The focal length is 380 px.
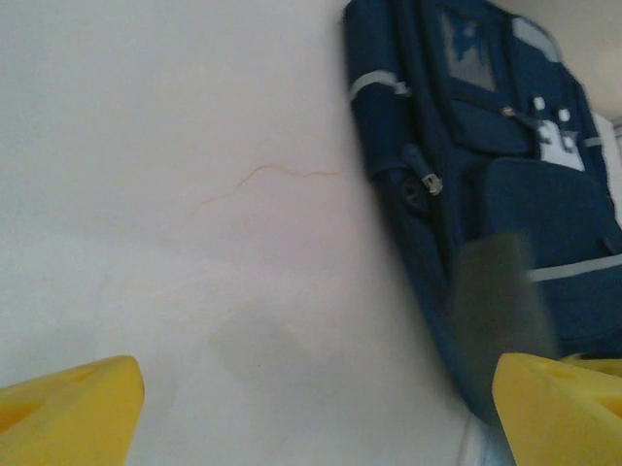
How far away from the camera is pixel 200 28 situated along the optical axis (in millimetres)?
276

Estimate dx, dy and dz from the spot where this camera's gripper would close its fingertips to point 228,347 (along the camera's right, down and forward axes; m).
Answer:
(-0.052, 0.035, 0.137)

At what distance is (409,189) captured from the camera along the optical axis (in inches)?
11.83

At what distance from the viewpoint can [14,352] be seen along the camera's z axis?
177mm

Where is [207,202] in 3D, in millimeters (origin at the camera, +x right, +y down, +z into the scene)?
(-67, -19, 247)

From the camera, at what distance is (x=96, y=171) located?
0.709 feet

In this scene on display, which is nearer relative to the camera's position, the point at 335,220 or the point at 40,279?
the point at 40,279

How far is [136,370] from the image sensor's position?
9.4 cm

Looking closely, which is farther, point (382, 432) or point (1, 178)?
point (382, 432)

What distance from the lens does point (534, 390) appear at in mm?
78

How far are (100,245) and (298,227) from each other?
0.128m

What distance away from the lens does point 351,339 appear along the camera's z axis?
27.9cm

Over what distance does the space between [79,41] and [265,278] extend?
18.5 centimetres

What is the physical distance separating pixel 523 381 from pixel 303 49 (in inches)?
12.38

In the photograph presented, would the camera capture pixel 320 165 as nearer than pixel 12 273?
No

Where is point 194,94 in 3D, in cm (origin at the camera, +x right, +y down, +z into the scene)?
(-8.0, -9.5, 26.1)

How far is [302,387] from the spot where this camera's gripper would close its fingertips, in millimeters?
170

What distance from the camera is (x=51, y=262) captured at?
194 millimetres

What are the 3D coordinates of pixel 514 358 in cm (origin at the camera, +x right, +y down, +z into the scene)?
(4.6, 2.9, 8.6)

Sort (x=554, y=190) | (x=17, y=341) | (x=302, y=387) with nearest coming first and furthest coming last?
(x=17, y=341) < (x=302, y=387) < (x=554, y=190)

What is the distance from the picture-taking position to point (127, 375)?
8.8cm

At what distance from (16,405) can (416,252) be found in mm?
261

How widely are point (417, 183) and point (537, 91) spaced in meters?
0.228

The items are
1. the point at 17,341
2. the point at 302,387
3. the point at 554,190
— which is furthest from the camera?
the point at 554,190

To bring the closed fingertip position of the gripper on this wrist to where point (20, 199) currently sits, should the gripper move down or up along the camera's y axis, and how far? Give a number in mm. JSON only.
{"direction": "up", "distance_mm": 52}

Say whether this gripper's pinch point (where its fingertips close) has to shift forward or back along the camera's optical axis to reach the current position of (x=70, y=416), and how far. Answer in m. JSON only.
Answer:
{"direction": "back", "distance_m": 0.025}

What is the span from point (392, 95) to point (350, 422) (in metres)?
0.254
